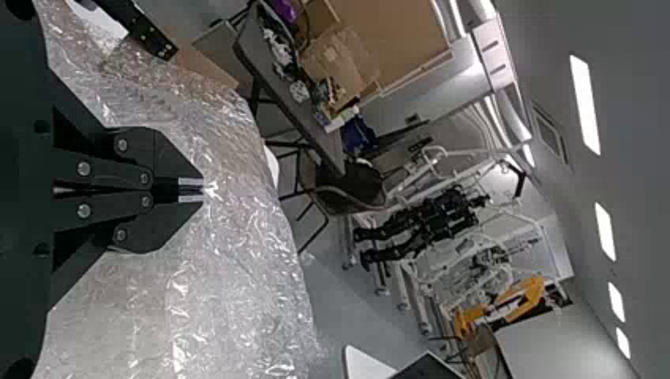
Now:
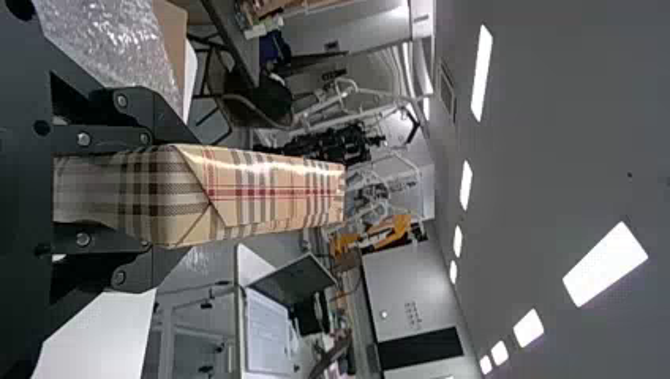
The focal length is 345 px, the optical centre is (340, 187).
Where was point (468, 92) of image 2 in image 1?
[575, 127]
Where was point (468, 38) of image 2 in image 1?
[558, 72]
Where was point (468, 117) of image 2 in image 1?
[584, 153]
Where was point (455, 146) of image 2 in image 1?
[577, 188]
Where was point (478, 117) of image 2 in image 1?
[596, 151]
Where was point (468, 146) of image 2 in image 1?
[593, 184]
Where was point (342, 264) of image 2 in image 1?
[472, 346]
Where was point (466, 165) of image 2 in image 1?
[599, 207]
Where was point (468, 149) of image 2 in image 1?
[594, 188]
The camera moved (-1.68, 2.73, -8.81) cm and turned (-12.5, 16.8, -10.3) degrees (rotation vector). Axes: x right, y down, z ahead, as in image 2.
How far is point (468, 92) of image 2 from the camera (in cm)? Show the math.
Match in image 1: (575, 127)
Lens distortion: small
With the camera's turn undone = (575, 127) rotated by (12.5, -16.8, 10.3) degrees = (468, 91)
Parallax in y = 91 − 92 = -1 px, too small to triangulate
Estimated depth ≈ 469.1 cm
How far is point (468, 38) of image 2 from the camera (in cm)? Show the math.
Match in image 1: (558, 72)
Lens distortion: small
With the camera's turn undone = (558, 72) rotated by (12.5, -16.8, 10.3) degrees = (469, 35)
Parallax in y = 35 − 38 = -3 px, too small to triangulate
Estimated depth ≈ 420.5 cm
